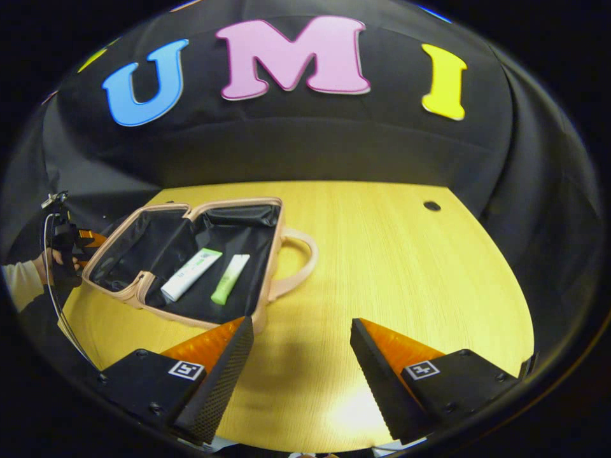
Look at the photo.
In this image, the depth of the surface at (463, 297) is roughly 0.280 metres.
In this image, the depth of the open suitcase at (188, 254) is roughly 0.385 metres.
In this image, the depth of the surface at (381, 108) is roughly 0.414 metres.
